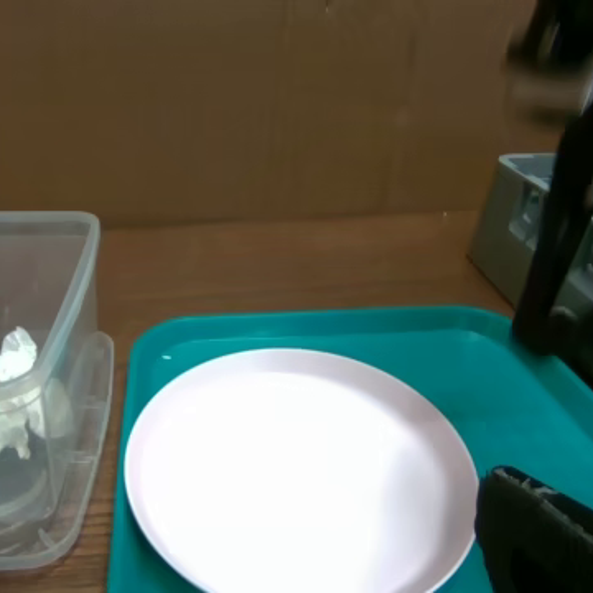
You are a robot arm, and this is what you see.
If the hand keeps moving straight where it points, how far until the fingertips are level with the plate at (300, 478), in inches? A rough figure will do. Close to 6 inches.
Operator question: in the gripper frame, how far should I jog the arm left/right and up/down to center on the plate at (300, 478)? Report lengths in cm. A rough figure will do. It's 4 centimetres right and 15 centimetres down in the gripper's frame.
